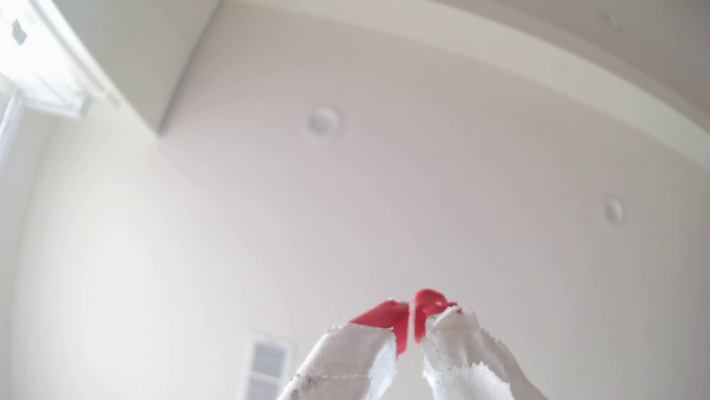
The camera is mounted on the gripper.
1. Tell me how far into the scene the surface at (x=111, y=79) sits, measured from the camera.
~1.14 meters
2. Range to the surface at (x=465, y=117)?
~1.80 meters
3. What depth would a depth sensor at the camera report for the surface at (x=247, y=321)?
~1.61 meters
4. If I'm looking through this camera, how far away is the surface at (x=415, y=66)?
~1.82 meters
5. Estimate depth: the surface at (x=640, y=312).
~1.72 meters
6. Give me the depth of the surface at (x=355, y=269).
~1.67 meters
